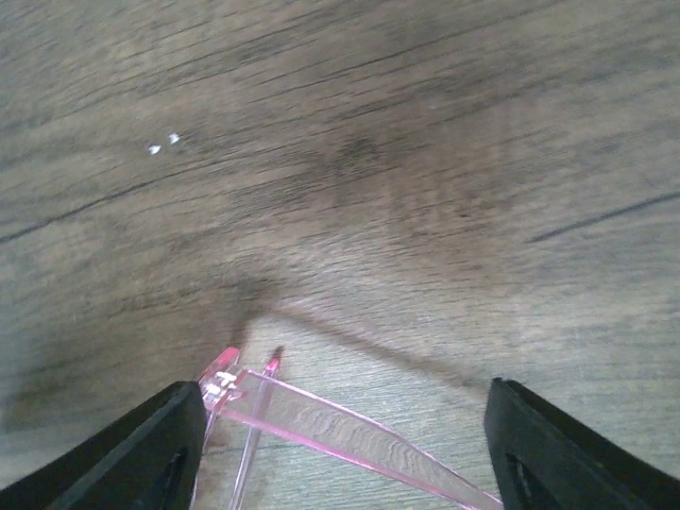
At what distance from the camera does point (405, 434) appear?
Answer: 5.6 inches
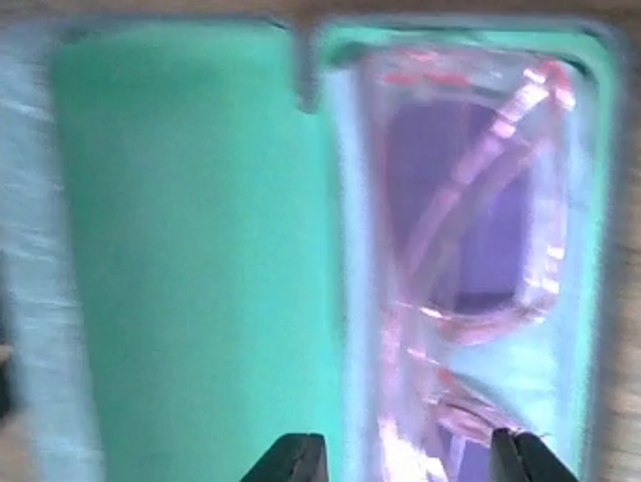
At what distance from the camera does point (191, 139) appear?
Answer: 5.1 inches
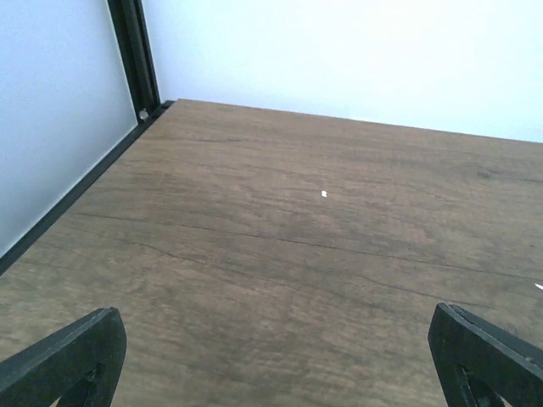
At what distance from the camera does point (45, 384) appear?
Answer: 2.5 inches
